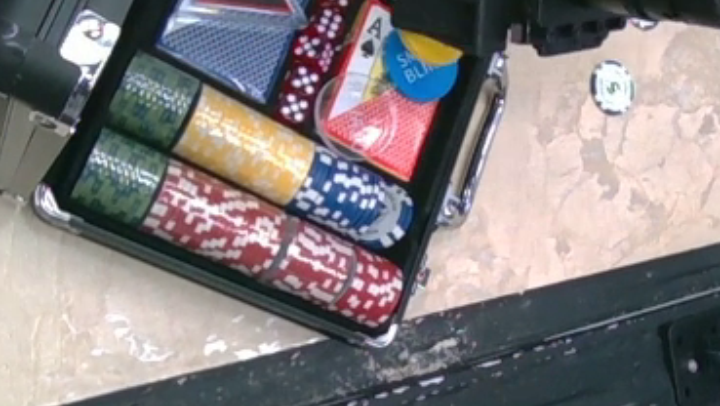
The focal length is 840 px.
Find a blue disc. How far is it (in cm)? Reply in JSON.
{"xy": [422, 81], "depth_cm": 50.4}
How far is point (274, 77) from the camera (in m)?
0.460
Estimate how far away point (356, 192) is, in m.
0.463
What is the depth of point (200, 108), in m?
0.419
